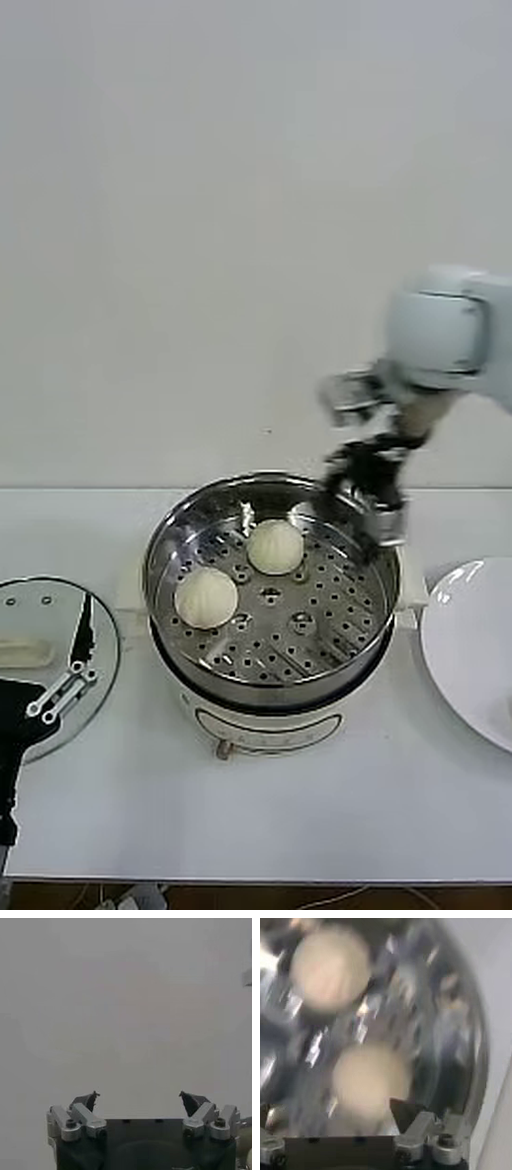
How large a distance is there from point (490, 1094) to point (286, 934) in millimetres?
398

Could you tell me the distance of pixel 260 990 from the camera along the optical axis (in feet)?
0.986

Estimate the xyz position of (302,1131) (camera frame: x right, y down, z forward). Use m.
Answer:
(-0.080, 0.084, 0.303)

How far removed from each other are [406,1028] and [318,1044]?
0.090 meters

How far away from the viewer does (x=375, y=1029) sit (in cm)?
33.0

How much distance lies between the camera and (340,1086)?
0.305m

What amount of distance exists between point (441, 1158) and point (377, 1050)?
167mm

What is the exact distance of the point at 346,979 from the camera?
0.288 meters

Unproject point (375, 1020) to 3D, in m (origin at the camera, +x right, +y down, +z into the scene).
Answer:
(-0.011, -0.024, 0.331)

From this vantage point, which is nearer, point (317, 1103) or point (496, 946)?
point (317, 1103)

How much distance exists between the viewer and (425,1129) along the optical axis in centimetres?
18.0

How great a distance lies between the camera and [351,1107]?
0.303 meters

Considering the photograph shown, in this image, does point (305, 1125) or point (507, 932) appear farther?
point (507, 932)

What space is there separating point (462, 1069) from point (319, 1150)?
0.186 m

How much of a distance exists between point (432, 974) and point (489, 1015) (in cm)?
26.9

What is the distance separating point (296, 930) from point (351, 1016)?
4.05 inches

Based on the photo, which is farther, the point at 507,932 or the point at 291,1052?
the point at 507,932

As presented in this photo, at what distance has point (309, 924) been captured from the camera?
31.5cm

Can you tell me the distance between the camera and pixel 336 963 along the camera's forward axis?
0.280 metres

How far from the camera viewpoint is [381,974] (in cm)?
33.6

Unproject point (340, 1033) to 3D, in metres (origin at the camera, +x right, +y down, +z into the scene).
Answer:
(-0.046, -0.010, 0.320)
